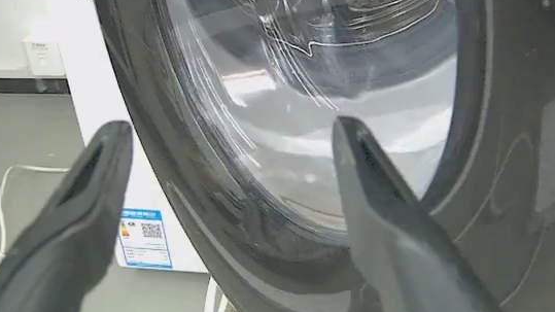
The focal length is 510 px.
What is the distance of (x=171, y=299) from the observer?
0.71m

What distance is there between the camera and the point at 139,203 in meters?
0.63

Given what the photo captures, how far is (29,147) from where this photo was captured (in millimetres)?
1034

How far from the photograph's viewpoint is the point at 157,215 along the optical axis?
0.65m
